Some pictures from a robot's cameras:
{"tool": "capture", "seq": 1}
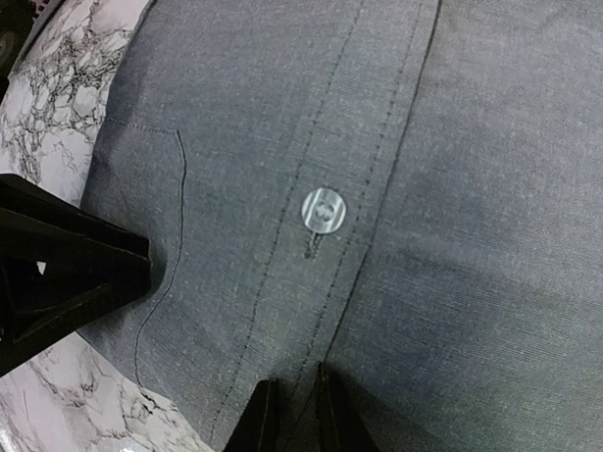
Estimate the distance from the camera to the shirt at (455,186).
Seen from the camera, the shirt at (455,186) lies at a depth of 0.080 meters.
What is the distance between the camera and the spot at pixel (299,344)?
Seen from the camera, the spot at pixel (299,344) lies at a depth of 0.094 meters.
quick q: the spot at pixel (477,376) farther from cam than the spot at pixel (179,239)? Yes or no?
No.
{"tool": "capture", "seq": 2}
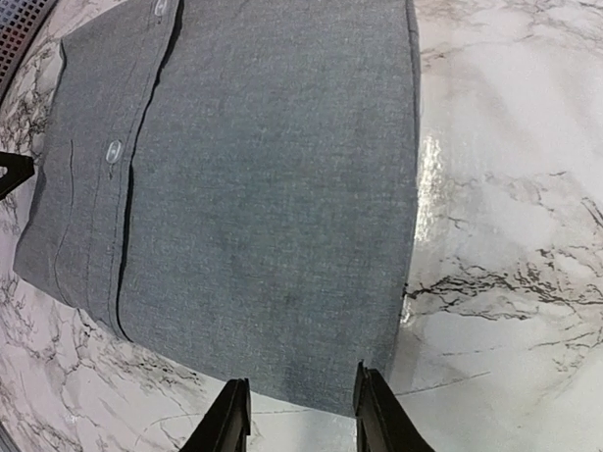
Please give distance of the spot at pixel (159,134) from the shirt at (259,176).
The Euclidean distance from the spot at pixel (159,134) to the shirt at (259,176) measures 0.061 meters.
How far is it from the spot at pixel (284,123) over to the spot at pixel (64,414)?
The actual distance between the spot at pixel (284,123) and the spot at pixel (64,414) is close to 0.292 meters.
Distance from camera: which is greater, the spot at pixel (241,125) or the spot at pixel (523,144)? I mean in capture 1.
In terms of distance to the camera, between the spot at pixel (241,125) and the spot at pixel (523,144) the larger belongs to the spot at pixel (241,125).
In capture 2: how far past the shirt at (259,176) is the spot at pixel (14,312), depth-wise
Depth-wise, the spot at pixel (14,312) exceeds the shirt at (259,176) by 0.124 meters.
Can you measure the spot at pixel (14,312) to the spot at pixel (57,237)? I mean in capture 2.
The spot at pixel (14,312) and the spot at pixel (57,237) are 0.172 meters apart.
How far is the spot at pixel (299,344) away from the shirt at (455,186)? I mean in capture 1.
Measured in 3D, the distance from the spot at pixel (299,344) to the shirt at (455,186) is 0.061 meters.
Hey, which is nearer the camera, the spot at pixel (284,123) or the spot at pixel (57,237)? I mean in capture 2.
Of the spot at pixel (284,123) and the spot at pixel (57,237), nearest the camera position is the spot at pixel (284,123).
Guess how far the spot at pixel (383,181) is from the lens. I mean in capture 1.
The distance between the lens and the spot at pixel (383,181) is 0.089 meters.
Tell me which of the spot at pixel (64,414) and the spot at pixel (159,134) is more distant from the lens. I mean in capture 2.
From the camera's viewpoint, the farther of the spot at pixel (64,414) and the spot at pixel (159,134) is the spot at pixel (64,414).
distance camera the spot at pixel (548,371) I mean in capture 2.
The depth of the spot at pixel (548,371) is 0.103 meters.
